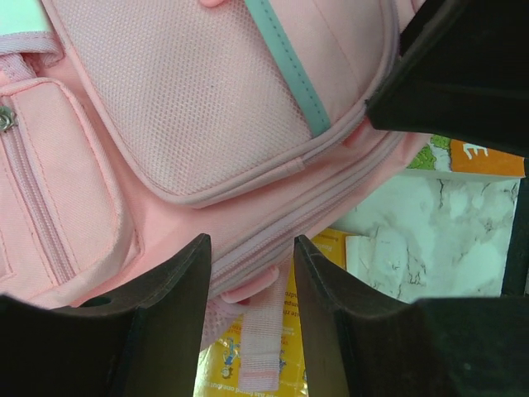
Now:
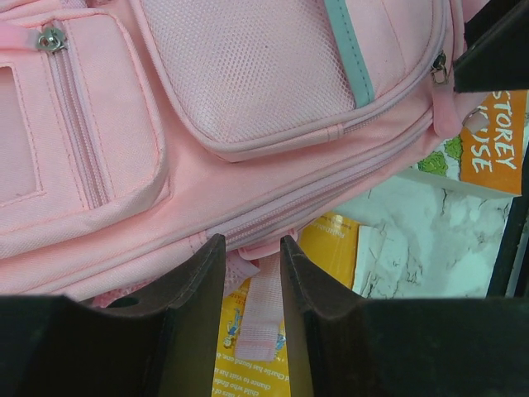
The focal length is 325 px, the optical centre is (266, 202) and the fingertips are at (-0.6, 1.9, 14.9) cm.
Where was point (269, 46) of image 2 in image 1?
[215, 86]
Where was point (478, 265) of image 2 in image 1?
[489, 254]
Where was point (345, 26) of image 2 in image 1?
[287, 54]
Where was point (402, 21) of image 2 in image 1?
[348, 35]
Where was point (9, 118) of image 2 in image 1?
out of view
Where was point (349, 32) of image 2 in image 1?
[292, 59]
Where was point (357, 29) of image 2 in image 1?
[300, 54]
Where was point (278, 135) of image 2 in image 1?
[236, 179]
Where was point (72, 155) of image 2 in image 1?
[35, 233]
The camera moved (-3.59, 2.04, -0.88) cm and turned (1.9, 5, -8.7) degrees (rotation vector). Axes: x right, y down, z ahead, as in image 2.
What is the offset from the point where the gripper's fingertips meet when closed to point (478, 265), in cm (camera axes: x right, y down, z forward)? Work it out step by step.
In image 1: (489, 254)
Lens distortion: small
Without the rotation = (489, 254) rotated by (-1.9, -5, 8.7) degrees = (441, 292)
Parallax in x = 441 − 478 = -37 px
Pixels from centre = 441 − 266 = 175 px
Depth = (focal length × move right − pixels from centre × move ahead) ÷ parallax = (325 × (-3.59) − 175 × (-0.88)) ÷ (-37) = (-1166.75 − (-154)) ÷ (-37) = -1012.75 ÷ (-37) = 27.4 cm
Right of the camera ≈ 18.2 cm
Down from the camera ≈ 5.4 cm
Offset = (right, down, depth) − fingertips = (18.2, 5.4, 27.4) − (-0.6, 1.9, 14.9) = (18.8, 3.5, 12.5) cm
Between the fingers? no
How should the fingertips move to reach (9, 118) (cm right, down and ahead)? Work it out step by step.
In image 1: out of view, so can't triangulate
Depth ≈ 13.9 cm
Right of the camera ≈ -11.2 cm
Down from the camera ≈ -3.6 cm
Offset = (right, down, depth) − fingertips = (-11.2, -3.6, 13.9) − (-0.6, 1.9, 14.9) = (-10.6, -5.5, -1.0) cm
Between the fingers? no
